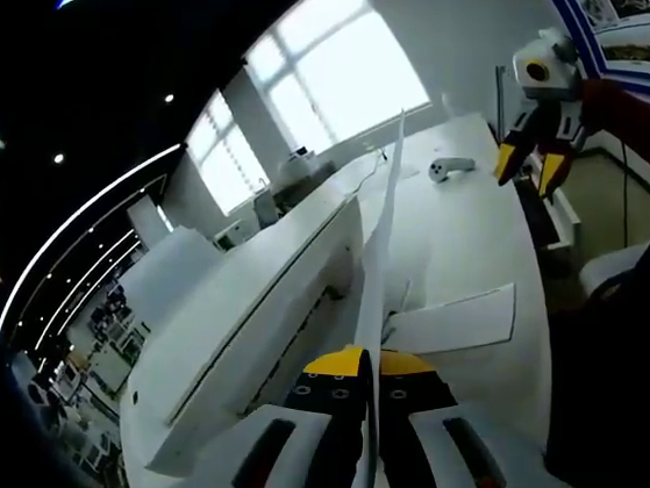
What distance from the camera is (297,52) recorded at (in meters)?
2.114

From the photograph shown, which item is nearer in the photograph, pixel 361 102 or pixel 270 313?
pixel 270 313

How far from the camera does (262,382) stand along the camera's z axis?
27.6cm

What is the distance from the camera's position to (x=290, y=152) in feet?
9.695

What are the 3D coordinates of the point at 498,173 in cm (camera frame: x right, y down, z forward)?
(17.9, -7.4, 20.3)

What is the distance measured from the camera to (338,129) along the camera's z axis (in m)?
2.476

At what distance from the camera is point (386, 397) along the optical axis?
6.6 cm

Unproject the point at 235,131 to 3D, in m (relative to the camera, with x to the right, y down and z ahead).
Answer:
(-1.387, -1.630, 3.222)

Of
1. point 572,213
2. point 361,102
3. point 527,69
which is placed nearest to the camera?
point 527,69

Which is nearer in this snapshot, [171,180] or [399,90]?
[399,90]

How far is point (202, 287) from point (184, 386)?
0.261 m

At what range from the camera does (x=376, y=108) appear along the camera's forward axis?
214.8cm

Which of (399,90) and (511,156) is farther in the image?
(399,90)

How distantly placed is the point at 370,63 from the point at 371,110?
20.15 inches

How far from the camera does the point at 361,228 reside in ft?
1.164

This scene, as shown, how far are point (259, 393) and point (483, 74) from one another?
2.429 meters

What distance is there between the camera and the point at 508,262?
0.816 feet

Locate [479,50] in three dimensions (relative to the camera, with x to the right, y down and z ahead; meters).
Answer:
(1.224, -1.650, 1.266)

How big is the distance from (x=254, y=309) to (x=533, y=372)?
25.1 cm

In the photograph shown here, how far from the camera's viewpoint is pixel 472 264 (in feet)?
0.952

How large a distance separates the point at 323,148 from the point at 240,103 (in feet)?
4.738

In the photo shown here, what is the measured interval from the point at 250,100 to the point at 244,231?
184.0 cm

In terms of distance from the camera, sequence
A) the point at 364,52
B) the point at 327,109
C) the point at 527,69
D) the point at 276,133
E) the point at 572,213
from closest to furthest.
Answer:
the point at 527,69
the point at 572,213
the point at 364,52
the point at 327,109
the point at 276,133
